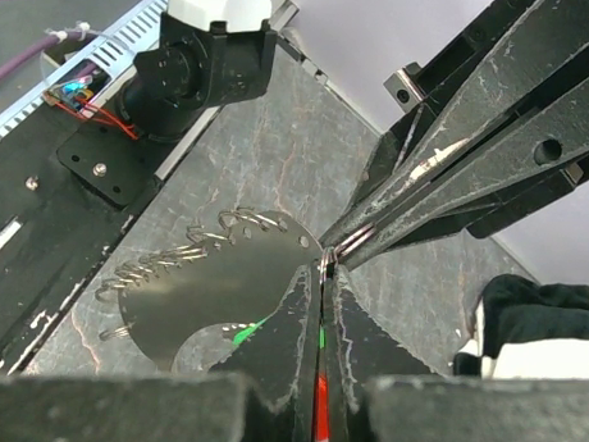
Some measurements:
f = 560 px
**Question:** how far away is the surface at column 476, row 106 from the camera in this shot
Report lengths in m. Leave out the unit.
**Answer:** 0.169

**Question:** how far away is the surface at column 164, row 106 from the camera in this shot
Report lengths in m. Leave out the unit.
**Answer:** 0.461

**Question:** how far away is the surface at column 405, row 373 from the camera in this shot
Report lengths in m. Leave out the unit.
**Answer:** 0.076

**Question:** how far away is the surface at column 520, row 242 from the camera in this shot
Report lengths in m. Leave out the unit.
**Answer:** 0.878

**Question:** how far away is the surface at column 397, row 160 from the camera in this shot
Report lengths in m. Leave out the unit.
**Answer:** 0.207

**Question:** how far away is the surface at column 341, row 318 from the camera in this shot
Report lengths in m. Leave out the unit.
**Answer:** 0.103

